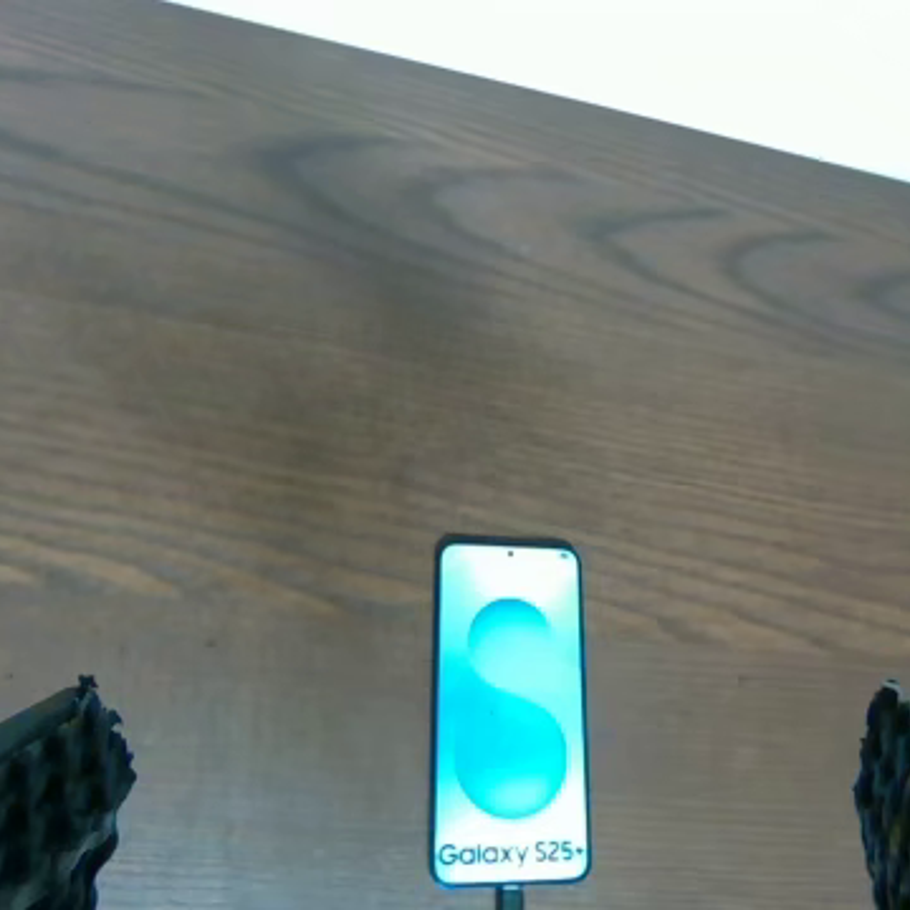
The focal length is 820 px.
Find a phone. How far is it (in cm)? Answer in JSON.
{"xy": [509, 769], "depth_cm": 38.8}
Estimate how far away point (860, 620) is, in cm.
47.2
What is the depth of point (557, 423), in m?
0.464
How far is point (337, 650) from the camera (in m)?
0.393
